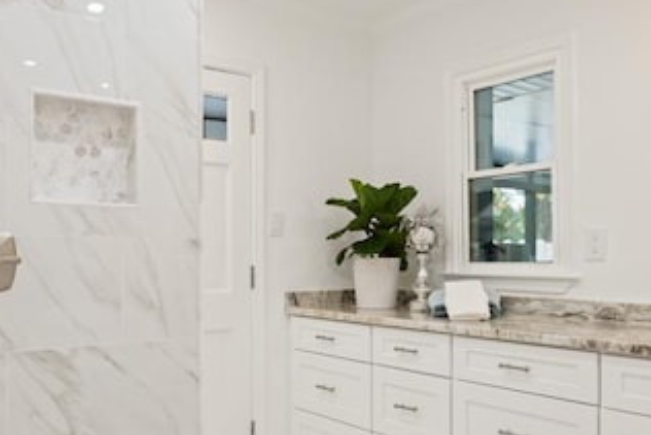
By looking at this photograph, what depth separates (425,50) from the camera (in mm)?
3663

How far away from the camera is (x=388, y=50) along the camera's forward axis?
12.8ft

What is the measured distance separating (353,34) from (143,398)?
8.53 ft

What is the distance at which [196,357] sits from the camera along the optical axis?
2.08m

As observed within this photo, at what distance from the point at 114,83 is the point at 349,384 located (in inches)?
69.8

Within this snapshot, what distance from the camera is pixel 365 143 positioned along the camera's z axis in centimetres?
392

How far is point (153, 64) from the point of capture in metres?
2.04

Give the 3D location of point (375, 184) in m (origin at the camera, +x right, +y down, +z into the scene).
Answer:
(0.30, -0.19, 3.92)

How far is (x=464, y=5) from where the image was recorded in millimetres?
3459

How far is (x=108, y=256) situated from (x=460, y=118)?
6.92ft

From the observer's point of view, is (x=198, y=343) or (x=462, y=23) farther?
(x=462, y=23)

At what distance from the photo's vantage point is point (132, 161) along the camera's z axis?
6.59 ft

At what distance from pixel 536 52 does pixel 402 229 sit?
1.06 metres

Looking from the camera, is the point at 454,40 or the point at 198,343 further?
the point at 454,40

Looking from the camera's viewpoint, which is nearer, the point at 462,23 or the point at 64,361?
the point at 64,361

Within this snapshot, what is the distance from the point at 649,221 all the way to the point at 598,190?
0.26 metres

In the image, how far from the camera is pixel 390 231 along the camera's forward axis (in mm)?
3402

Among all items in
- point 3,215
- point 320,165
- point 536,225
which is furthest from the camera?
point 320,165

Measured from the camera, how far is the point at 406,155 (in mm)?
3731

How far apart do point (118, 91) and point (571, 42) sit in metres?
1.98

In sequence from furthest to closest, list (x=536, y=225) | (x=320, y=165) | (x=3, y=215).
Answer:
(x=320, y=165)
(x=536, y=225)
(x=3, y=215)

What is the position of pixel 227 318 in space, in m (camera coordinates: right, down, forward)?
(-0.49, 0.51, 3.36)

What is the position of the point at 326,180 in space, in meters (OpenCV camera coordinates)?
(0.01, -0.20, 3.72)
